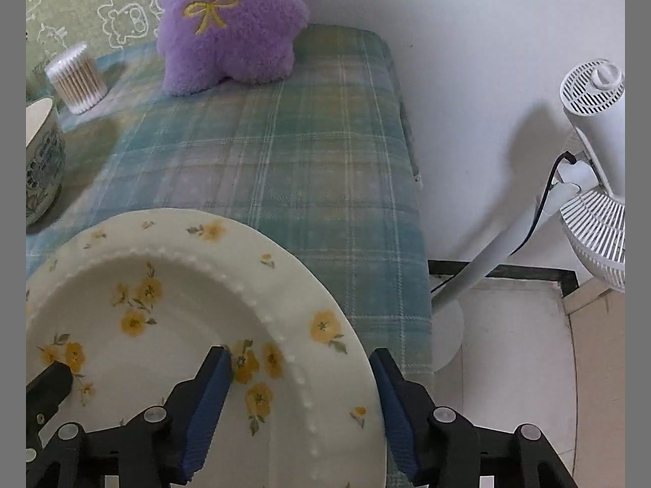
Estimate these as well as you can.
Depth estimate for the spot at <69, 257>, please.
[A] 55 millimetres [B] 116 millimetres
B

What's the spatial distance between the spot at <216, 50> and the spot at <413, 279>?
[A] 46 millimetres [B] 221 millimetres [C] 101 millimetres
B

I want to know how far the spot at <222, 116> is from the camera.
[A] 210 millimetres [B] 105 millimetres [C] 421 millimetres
A

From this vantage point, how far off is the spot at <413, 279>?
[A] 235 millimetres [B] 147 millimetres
B

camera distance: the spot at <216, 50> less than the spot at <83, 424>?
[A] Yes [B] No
B

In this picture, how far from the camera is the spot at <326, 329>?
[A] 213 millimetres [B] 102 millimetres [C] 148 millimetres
B

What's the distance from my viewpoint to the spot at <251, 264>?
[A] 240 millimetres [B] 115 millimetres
B

